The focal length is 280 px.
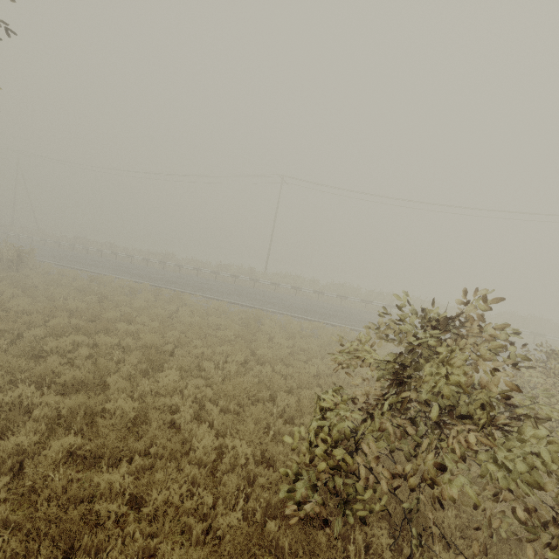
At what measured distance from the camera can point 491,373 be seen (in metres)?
3.21

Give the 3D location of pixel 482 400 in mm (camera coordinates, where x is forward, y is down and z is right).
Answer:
(3361, 1455, 2442)

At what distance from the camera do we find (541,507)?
3248 millimetres

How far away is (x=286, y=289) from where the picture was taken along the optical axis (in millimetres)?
28219

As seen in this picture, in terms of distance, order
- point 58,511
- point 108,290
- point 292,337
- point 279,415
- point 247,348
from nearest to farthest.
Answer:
point 58,511 → point 279,415 → point 247,348 → point 292,337 → point 108,290

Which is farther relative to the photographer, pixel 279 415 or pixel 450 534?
pixel 279 415

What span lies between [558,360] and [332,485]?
748 cm

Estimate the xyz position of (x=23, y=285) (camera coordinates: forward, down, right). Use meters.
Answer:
(13.42, 0.27, -12.31)

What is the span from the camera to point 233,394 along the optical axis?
23.7ft

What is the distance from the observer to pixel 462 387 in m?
2.87

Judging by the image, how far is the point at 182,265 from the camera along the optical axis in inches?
1094

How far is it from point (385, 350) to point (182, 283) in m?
15.3

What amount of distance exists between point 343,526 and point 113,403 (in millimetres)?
4948

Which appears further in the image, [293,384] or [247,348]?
[247,348]

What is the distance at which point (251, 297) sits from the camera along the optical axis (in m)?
20.2

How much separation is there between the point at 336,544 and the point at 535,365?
23.7 ft

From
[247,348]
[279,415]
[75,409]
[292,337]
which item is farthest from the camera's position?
[292,337]

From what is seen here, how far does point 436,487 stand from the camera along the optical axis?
12.2 feet

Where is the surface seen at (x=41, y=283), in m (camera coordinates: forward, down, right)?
(14.66, 0.21, -12.48)

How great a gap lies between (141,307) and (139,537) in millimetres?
10526

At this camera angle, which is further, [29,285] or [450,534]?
[29,285]
